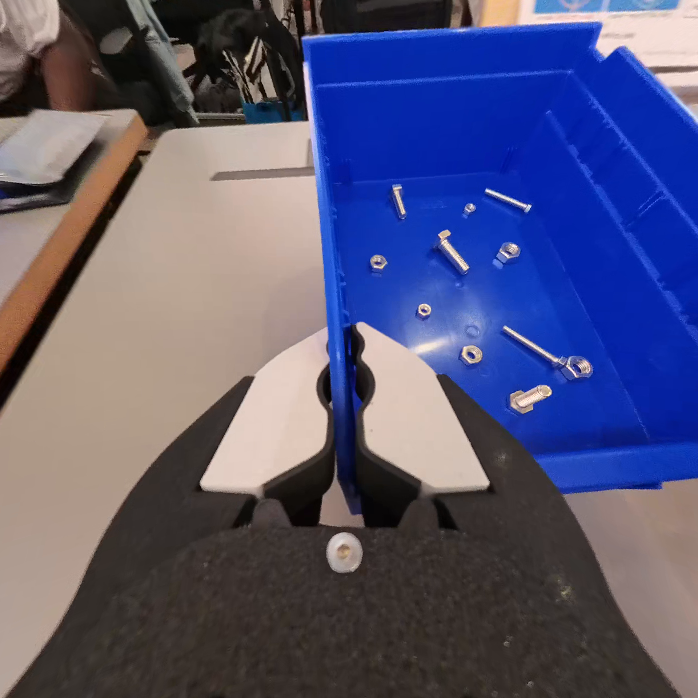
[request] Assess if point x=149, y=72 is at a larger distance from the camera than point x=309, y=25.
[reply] no
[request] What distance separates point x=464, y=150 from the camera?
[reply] 268 millimeters
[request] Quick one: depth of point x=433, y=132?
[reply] 253 millimeters
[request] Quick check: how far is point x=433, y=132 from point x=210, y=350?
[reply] 289 millimeters
